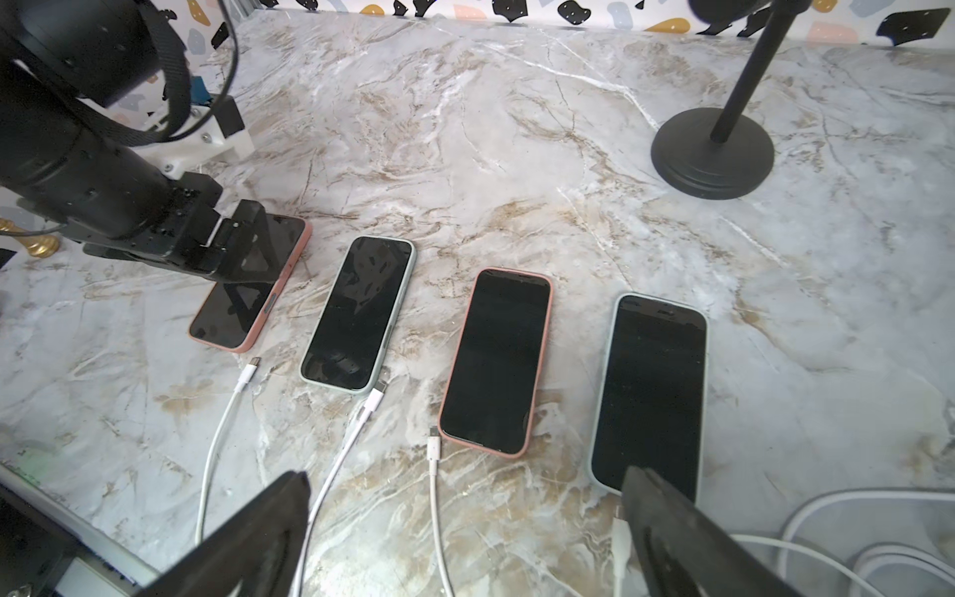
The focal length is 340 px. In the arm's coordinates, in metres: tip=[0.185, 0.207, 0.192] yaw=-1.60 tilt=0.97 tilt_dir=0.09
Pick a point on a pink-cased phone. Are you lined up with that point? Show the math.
Pink-cased phone: at (542, 276)
Spot straight below the gripper: (511, 489)
Error right in the picture ≈ 0.037 m
Error up in the picture ≈ 0.162 m
Picture right, in the arm's axes = (cos(yaw), sin(yaw)) = (cos(-1.60), sin(-1.60)) = (-0.029, -1.000)
Picture up, in the arm's axes = (-sin(yaw), cos(yaw)) = (1.000, -0.029)
Move = error right × picture right + error up × picture up = 0.037 × (-0.029, -1.000) + 0.162 × (1.000, -0.029) = (0.161, -0.042) m
New position = tip + move = (0.185, 0.207) + (0.161, -0.042) = (0.346, 0.165) m
Length of the move = √(0.161² + (-0.042)²) = 0.166 m
Lined up (within 0.02 m)? 0.166 ≥ 0.02, so no
